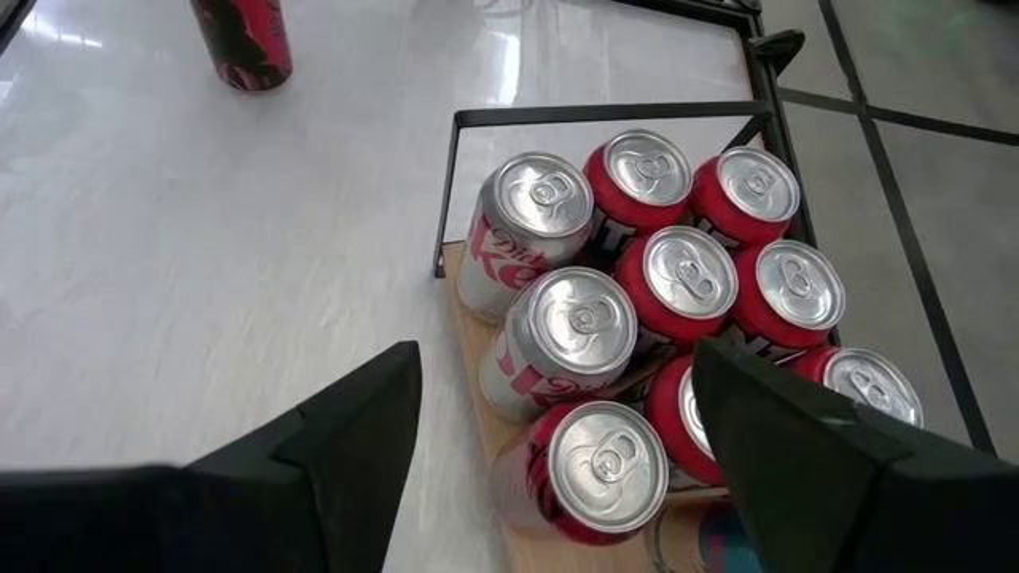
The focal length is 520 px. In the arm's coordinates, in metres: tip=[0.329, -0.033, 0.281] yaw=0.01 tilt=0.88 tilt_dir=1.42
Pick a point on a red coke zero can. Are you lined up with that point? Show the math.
Red coke zero can: at (744, 198)
Spot straight below the gripper: (446, 513)
Error right in the image ≈ 0.150 m
Error up in the image ≈ 0.156 m
Image right, in the arm's axes = (cos(yaw), sin(yaw)) = (cos(0.01), sin(0.01)) = (1.000, 0.010)
Image up, in the arm's axes = (-sin(yaw), cos(yaw)) = (-0.010, 1.000)
Move = error right × image right + error up × image up = 0.150 × (1.000, 0.010) + 0.156 × (-0.010, 1.000) = (0.148, 0.158) m
Goal = tip + move = (0.329, -0.033) + (0.148, 0.158) = (0.477, 0.125) m
Length of the move = √(0.148² + 0.158²) = 0.216 m
Lined up (within 0.02 m)? 0.216 ≥ 0.02, so no
